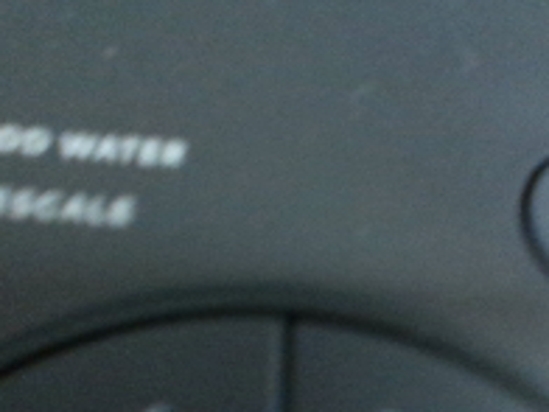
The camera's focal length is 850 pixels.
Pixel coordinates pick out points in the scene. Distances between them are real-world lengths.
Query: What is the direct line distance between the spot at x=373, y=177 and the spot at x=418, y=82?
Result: 0.9 cm
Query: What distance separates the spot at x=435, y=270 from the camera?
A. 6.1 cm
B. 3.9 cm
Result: A. 6.1 cm
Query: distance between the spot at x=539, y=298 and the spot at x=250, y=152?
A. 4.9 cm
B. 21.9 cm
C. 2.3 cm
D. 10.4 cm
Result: C. 2.3 cm
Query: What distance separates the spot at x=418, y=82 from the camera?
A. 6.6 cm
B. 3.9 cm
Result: A. 6.6 cm
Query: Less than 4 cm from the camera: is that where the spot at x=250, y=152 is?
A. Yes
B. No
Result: B. No
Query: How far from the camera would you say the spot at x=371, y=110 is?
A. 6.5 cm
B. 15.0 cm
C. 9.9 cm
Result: A. 6.5 cm
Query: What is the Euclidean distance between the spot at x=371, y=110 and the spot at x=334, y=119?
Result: 0.3 cm
